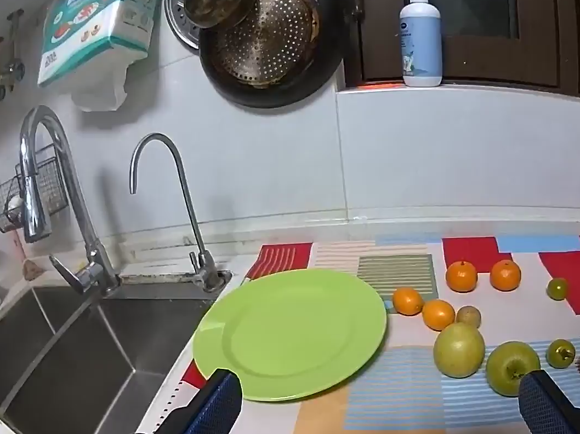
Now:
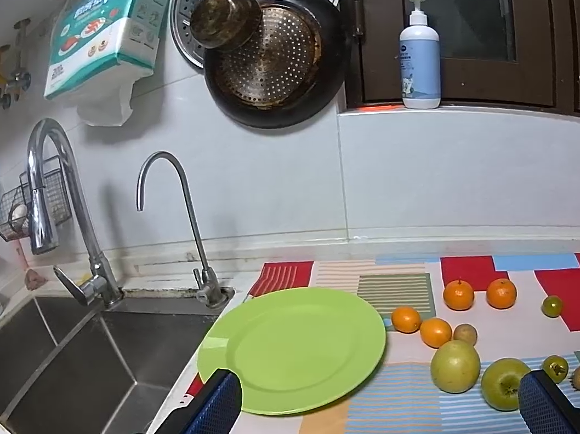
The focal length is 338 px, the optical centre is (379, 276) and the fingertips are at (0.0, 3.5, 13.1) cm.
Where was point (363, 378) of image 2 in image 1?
[363, 363]
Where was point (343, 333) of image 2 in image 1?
[342, 316]
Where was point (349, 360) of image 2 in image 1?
[348, 344]
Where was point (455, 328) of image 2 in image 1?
[458, 310]
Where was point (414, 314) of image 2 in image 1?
[415, 296]
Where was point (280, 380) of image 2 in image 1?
[278, 365]
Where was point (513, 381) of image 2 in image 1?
[518, 365]
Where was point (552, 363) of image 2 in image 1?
[558, 347]
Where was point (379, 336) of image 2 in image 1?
[379, 319]
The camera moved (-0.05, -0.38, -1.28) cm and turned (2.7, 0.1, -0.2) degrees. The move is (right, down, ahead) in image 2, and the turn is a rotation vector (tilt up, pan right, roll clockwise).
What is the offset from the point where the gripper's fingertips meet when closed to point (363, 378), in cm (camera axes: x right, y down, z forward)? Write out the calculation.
Match in image 1: (363, 363)
Lens distortion: small
Corrected for the turn = (363, 363) rotated by (-2.7, -0.1, 0.2) degrees = (362, 380)
Disparity in y = 380 − 378 = 2 px, too small to triangulate
Depth ≈ 31.2 cm
Right of the camera ≈ -1.6 cm
Down from the camera ≈ 9.8 cm
Offset = (right, down, depth) − fingertips = (-1.6, 9.8, 31.2) − (0.0, 3.5, 13.1) = (-1.6, 6.3, 18.1) cm
Between the fingers? no
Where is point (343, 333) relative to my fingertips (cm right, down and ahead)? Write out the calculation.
Match in image 1: (342, 316)
Lens distortion: small
Corrected for the turn = (342, 316) rotated by (-2.7, -0.1, 0.2) degrees = (341, 332)
Disparity in x = 341 − 343 = -2 px, too small to triangulate
Depth ≈ 39.5 cm
Right of the camera = (x − centre x) × depth ÷ focal length = (343 − 379) × 39.5 ÷ 338 = -4.2 cm
Down from the camera = (y − centre y) × depth ÷ focal length = (333 − 276) × 39.5 ÷ 338 = 6.7 cm
Offset = (right, down, depth) − fingertips = (-4.2, 6.7, 39.5) − (0.0, 3.5, 13.1) = (-4.2, 3.2, 26.4) cm
Between the fingers? no
